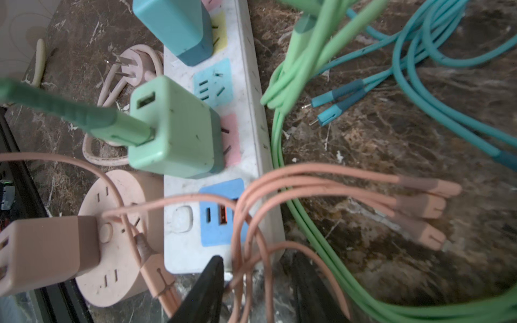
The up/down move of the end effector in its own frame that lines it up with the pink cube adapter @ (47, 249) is 21 mm down.
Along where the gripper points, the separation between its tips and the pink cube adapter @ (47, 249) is 26 mm.
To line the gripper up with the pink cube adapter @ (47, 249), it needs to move 145 mm to the left.
